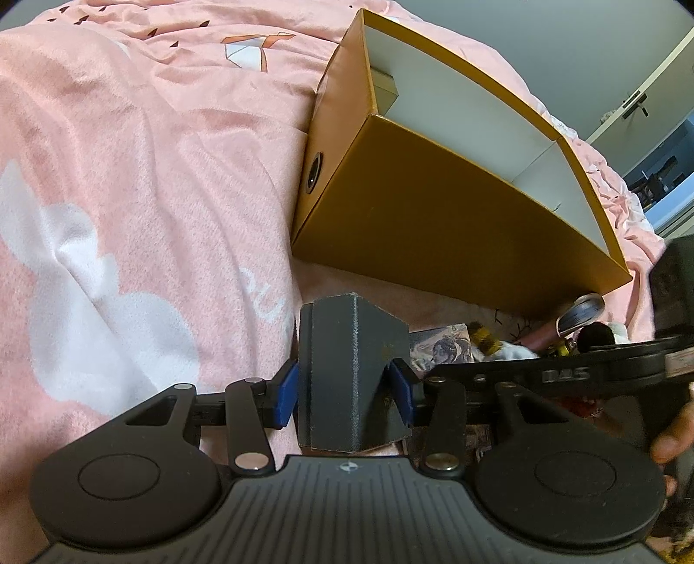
Distance of the grey box at pixel (351, 372) from the lens?

129 mm

Which one's further back, the surface at (280, 410) or the pink bedspread at pixel (143, 173)?

The pink bedspread at pixel (143, 173)

Kindly provide the distance between the pink bedspread at pixel (143, 173) and the grey box at pixel (351, 372).

131 mm

Do you think the surface at (587, 363) or the orange carton at pixel (456, 208) is closer to the camera?

The surface at (587, 363)

Please report the distance between the lens and the surface at (243, 139).

211 mm

Guess how far the surface at (442, 431) is from the lens.

70 mm

Please tell me whether the surface at (393, 261) or the surface at (246, 382) is farther from the camera.

The surface at (393, 261)

